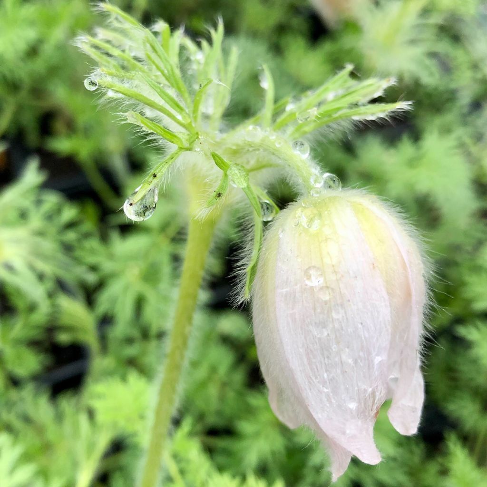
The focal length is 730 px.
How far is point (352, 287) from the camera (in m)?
0.101
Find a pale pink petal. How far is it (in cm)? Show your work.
Position in the image: (335, 326)
Endpoints: (321, 216), (354, 453)
Size in pixels = √((354 - 321)² + (453 - 216)²) = 239 px
Actual size ≈ 3.4 cm
Distance = focal length × actual size / size in pixels = 730 × 3.4 / 239 = 10.4 cm
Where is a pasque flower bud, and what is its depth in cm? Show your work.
Position in the image: (340, 320)
Endpoints: (332, 191), (344, 470)
Size in pixels = √((344 - 332)² + (470 - 191)²) = 279 px
Actual size ≈ 3.9 cm
Distance = focal length × actual size / size in pixels = 730 × 3.9 / 279 = 10.2 cm
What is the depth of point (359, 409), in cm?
10.3
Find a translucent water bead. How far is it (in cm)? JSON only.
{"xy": [141, 205], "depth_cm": 10.3}
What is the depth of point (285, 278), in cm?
10.4
